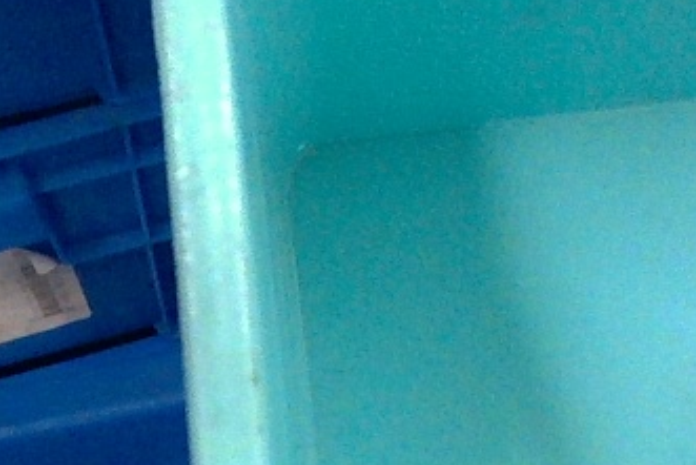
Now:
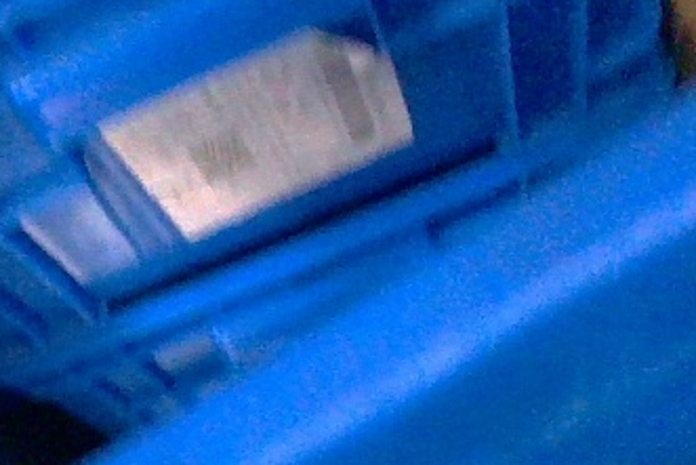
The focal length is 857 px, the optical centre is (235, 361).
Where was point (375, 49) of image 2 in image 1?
[57, 260]
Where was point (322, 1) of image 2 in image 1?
[17, 228]
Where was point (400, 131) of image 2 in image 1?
[80, 310]
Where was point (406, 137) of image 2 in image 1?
[84, 315]
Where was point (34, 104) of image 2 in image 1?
out of view
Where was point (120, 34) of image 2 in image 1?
out of view
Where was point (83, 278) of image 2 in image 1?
out of view
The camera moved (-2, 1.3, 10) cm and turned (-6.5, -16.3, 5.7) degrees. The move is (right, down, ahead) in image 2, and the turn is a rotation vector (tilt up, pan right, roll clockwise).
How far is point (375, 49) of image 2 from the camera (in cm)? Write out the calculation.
Same point in image 1: (57, 260)
Lens distortion: small
With the camera's turn undone = (57, 260) rotated by (6.5, 16.3, -5.7) degrees = (288, 168)
Shift in y = 168 - 49 = 119 px
Pixels from centre = 168 - 361 = -193 px
Depth = (focal length × move down - pixels from centre × move ahead) / shift = (857 × 1.3 - (-193) × 10) / 119 = (1114.1 - (-1930)) / 119 = 3044.1 / 119 = 25.6 cm
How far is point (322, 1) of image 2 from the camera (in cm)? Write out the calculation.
Same point in image 1: (17, 228)
Lens distortion: small
With the camera's turn undone = (17, 228) rotated by (6.5, 16.3, -5.7) degrees = (246, 142)
Shift in y = 142 - 1 = 141 px
Pixels from centre = 142 - 361 = -219 px
Depth = (focal length × move down - pixels from centre × move ahead) / shift = (857 × 1.3 - (-219) × 10) / 141 = (1114.1 - (-2190)) / 141 = 3304.1 / 141 = 23.4 cm
